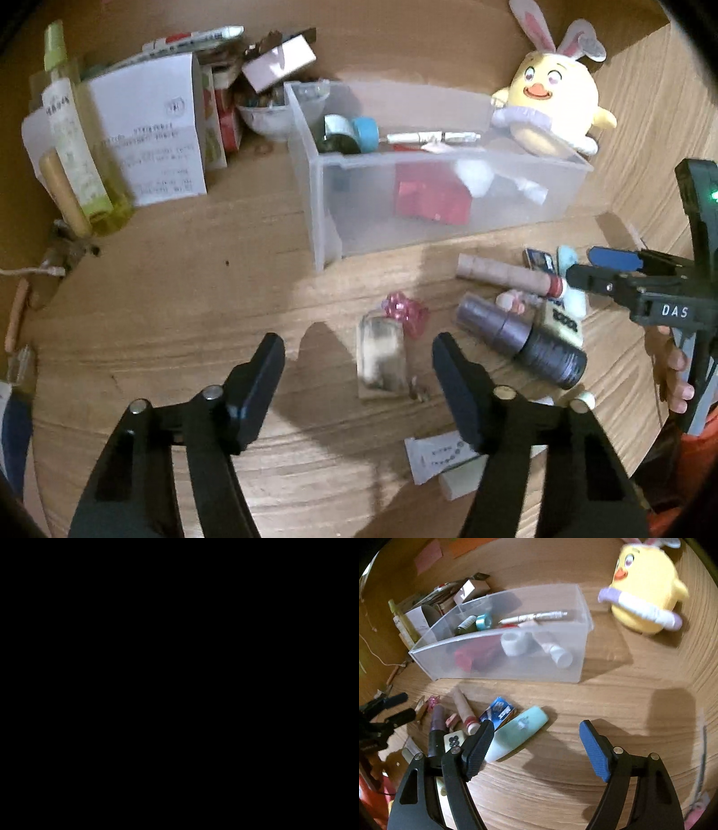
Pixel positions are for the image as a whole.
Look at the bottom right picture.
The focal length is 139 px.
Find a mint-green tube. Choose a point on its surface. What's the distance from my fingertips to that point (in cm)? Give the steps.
Where the fingertips would meet: at (536, 725), depth ≈ 12.9 cm
Mint-green tube: at (518, 731), depth ≈ 11.9 cm
Ahead = object depth − fingertip depth = 11.9 − 12.9 = -1.0 cm
Right of the fingertips ≈ -1.7 cm
Down from the fingertips ≈ 0.3 cm
Distance = √(ahead² + right² + down²) = √((-1.0)² + (-1.7)² + 0.3²) = 2.0 cm
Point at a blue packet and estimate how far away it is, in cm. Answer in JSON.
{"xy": [499, 711], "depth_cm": 14.1}
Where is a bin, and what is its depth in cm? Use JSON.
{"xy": [505, 670], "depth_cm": 16.0}
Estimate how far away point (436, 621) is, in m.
0.259
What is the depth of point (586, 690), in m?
0.146
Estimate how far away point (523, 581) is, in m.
0.272
